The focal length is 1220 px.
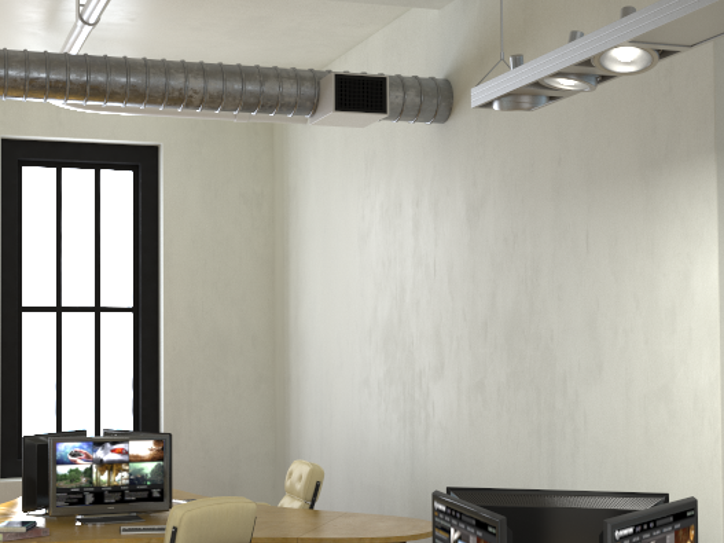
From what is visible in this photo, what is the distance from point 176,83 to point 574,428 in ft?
11.0

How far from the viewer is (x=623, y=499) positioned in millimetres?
4523

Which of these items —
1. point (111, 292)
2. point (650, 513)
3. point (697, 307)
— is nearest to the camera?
point (650, 513)

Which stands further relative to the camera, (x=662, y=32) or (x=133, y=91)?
(x=133, y=91)

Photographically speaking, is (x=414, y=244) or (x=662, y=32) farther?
(x=414, y=244)

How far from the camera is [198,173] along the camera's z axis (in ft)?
40.1

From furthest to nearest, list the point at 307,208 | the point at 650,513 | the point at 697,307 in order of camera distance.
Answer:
1. the point at 307,208
2. the point at 697,307
3. the point at 650,513

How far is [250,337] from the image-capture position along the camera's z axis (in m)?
12.3

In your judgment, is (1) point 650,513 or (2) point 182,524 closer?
(1) point 650,513

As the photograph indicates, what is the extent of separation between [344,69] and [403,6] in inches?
76.2

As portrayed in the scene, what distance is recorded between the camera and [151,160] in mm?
12234

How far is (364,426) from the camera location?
33.1 ft

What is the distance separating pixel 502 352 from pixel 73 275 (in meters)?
12.9

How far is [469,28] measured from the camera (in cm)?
849

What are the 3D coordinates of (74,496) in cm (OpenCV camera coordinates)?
(-185, 145, 764)

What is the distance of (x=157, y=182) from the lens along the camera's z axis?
482 inches

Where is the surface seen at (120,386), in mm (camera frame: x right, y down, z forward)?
(-4021, 1914, 19899)

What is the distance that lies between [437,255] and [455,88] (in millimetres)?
1177

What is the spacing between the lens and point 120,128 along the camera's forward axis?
1195cm

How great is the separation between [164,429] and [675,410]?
668 cm

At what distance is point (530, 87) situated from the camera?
5112mm

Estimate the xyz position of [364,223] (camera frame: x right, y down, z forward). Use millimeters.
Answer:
(10, -395, 10172)

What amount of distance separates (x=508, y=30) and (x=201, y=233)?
505 centimetres
